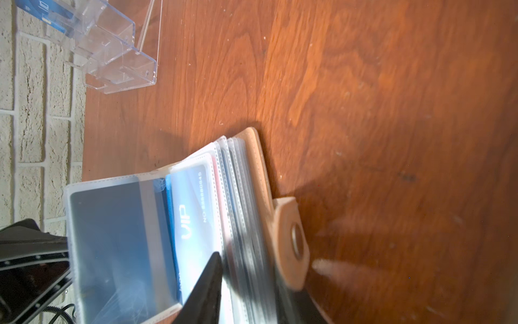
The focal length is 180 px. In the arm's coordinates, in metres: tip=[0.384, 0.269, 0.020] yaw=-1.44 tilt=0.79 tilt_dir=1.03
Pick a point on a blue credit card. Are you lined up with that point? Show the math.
Blue credit card: pixel (189, 195)
Going straight down, the gripper lands at: (251, 262)
Error right in the picture ≈ -0.040 m
Error up in the picture ≈ 0.030 m
Picture right, in the arm's axes = (cos(yaw), sin(yaw)) = (cos(-1.44), sin(-1.44)) = (0.130, -0.991)
Picture up, in the arm's axes = (-sin(yaw), cos(yaw)) = (0.991, 0.130)
Move = error right × picture right + error up × picture up = -0.040 × (0.130, -0.991) + 0.030 × (0.991, 0.130) = (0.025, 0.044) m
New position = tip + move = (0.384, 0.269) + (0.025, 0.044) = (0.409, 0.313) m
Distance to move = √(0.025² + 0.044²) = 0.051 m
Lined up (within 0.02 m)? 0.051 ≥ 0.02, so no
